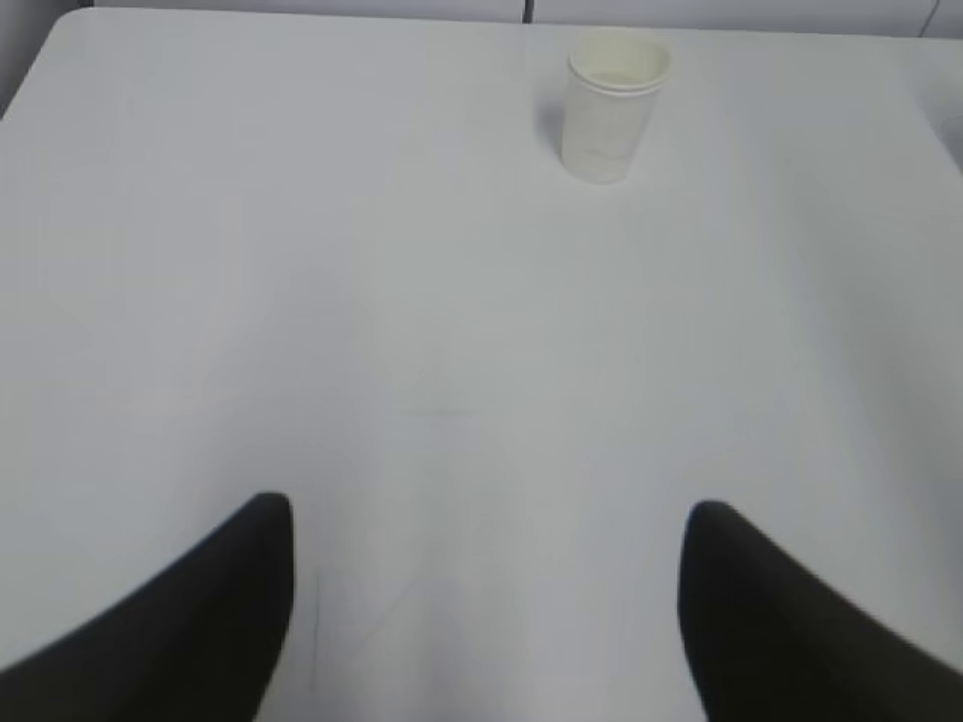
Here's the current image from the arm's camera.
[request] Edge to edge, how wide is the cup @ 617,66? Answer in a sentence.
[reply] The span of the cup @ 617,66 from edge to edge is 60mm.
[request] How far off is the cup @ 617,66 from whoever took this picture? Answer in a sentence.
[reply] The distance from the camera to the cup @ 617,66 is 531mm.
